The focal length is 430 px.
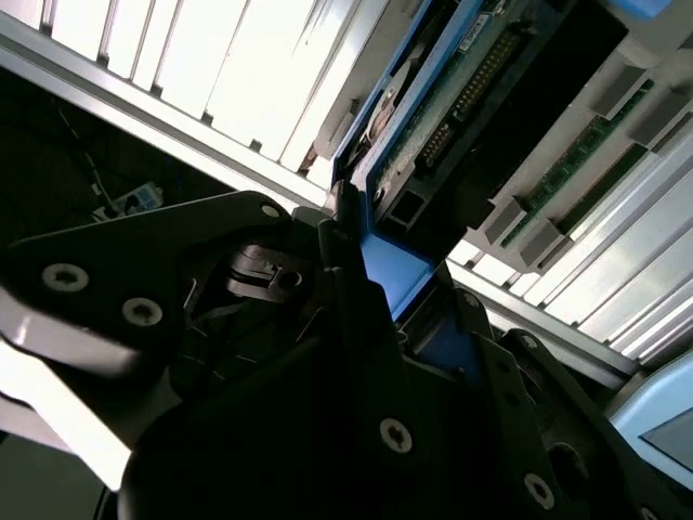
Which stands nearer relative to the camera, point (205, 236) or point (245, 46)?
point (205, 236)

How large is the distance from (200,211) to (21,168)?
147.1cm

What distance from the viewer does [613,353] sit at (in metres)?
0.403

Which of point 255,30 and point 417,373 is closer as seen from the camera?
point 417,373

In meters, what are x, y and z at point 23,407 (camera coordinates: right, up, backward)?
(-0.055, -0.026, -0.073)

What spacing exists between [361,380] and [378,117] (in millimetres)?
155

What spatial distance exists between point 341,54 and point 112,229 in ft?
0.820

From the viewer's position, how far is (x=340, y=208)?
0.440 feet

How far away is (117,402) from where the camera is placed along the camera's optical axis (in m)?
0.064

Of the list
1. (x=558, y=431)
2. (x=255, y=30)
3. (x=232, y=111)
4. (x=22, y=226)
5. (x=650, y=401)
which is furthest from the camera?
(x=22, y=226)

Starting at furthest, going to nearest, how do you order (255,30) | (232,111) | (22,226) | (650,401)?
(22,226), (650,401), (232,111), (255,30)

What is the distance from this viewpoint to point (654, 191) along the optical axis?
0.322 metres

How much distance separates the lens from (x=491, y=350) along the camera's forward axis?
100 millimetres

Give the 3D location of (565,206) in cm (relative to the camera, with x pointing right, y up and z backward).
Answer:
(16.7, 3.9, -32.1)

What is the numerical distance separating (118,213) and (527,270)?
124.0 cm

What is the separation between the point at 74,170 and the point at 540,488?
144.3 cm

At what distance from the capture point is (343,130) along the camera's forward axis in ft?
0.993

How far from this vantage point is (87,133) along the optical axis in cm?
117.1

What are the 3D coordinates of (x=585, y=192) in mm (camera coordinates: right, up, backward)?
(178, 49, -315)

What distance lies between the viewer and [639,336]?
390mm

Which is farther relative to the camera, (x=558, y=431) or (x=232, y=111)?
(x=232, y=111)

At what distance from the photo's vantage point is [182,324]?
0.071 metres
